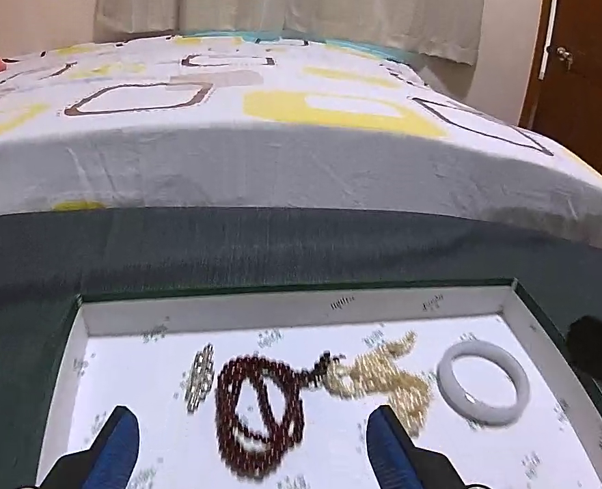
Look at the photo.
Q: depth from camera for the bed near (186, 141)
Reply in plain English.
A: The depth is 45.1cm.
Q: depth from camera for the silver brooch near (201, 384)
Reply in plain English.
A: The depth is 23.1cm.
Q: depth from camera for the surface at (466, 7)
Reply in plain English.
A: The depth is 159.4cm.
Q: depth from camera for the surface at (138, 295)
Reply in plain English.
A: The depth is 25.1cm.
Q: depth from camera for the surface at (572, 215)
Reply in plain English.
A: The depth is 52.3cm.
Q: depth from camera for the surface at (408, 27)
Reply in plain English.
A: The depth is 161.2cm.
